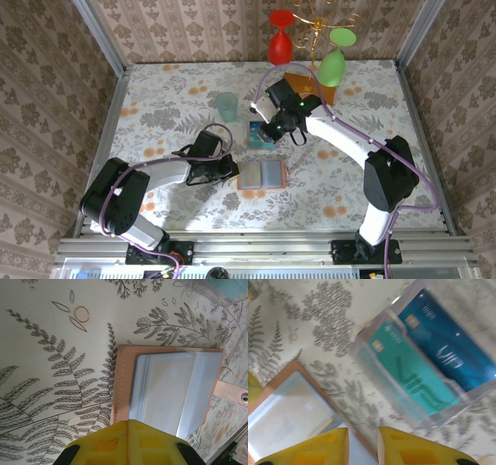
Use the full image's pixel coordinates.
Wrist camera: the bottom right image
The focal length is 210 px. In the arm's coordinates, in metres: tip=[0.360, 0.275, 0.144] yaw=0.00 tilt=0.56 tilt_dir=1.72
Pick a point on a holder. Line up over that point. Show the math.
Holder: at (413, 368)
Where the gripper would land: (373, 404)
Error right in the picture: about 0.035 m
Error up in the picture: about 0.035 m
Picture right, in the arm's axes = (cos(yaw), sin(yaw)) = (cos(0.00), sin(0.00)) = (1.000, 0.000)
Picture up, in the arm's axes = (-sin(yaw), cos(yaw)) = (0.000, 1.000)
Move = error right * picture right + error up * picture up = 0.035 * (1.000, 0.000) + 0.035 * (0.000, 1.000) = (0.035, 0.035) m
New position = tip + move = (0.360, 0.275) + (0.035, 0.035) = (0.395, 0.310) m
Length of the move = sqrt(0.035^2 + 0.035^2) = 0.049 m
Lined up to begin with (within 0.02 m)? 0.049 >= 0.02, so no
